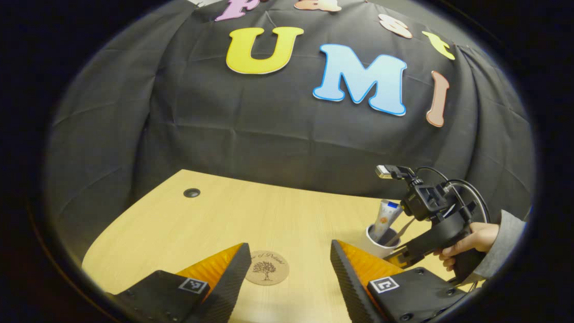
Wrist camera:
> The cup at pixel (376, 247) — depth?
0.248 metres
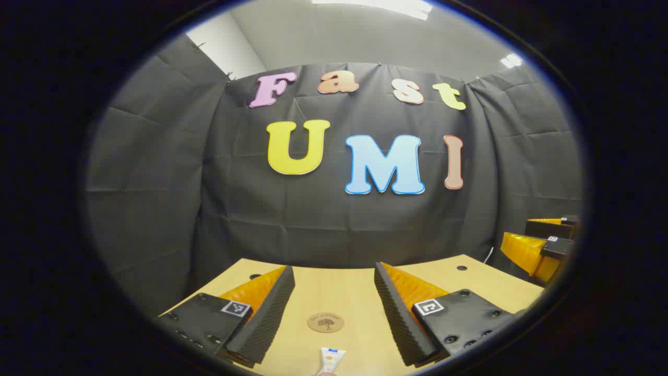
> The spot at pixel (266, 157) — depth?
0.891 metres
